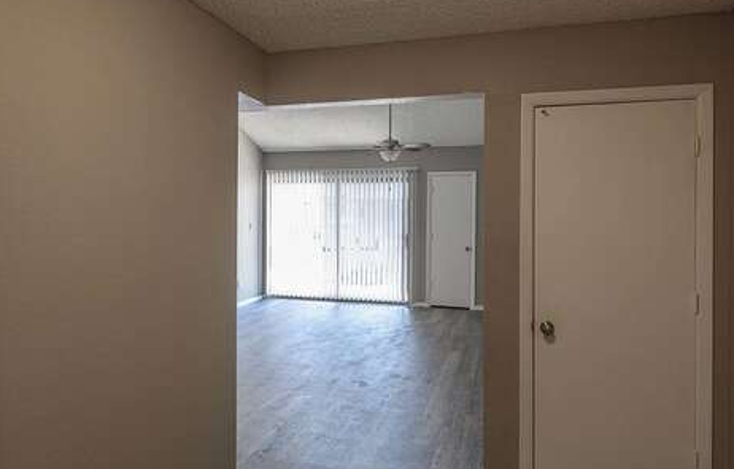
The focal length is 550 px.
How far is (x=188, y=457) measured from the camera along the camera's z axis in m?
2.47

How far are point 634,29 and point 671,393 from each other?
173 cm

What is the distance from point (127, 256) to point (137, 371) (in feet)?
1.48

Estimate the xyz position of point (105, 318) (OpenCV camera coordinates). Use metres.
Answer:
(-0.93, 0.30, 1.91)

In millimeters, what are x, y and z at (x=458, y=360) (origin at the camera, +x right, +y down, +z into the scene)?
(878, 1219, 5577)

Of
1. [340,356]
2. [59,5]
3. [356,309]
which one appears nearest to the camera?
[59,5]

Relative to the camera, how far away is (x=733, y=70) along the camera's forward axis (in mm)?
2629

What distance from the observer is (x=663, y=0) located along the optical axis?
8.09 ft

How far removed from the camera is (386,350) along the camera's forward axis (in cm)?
588

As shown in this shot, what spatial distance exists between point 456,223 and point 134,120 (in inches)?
257

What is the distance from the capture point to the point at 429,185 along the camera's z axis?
27.0 feet

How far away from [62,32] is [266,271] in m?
7.43

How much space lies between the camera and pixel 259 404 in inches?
166

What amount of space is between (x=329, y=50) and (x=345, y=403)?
262cm

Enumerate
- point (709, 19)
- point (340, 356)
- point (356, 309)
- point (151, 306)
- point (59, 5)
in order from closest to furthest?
1. point (59, 5)
2. point (151, 306)
3. point (709, 19)
4. point (340, 356)
5. point (356, 309)

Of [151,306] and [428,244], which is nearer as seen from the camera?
[151,306]

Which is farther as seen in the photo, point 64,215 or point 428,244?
point 428,244

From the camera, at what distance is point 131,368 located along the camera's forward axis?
2.06 meters

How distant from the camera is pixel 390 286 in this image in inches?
336

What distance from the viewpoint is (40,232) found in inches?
63.5

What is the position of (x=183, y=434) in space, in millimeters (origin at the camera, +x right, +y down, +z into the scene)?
(-809, 878, 2422)

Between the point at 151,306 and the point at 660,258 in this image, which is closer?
the point at 151,306

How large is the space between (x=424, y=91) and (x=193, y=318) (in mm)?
1651
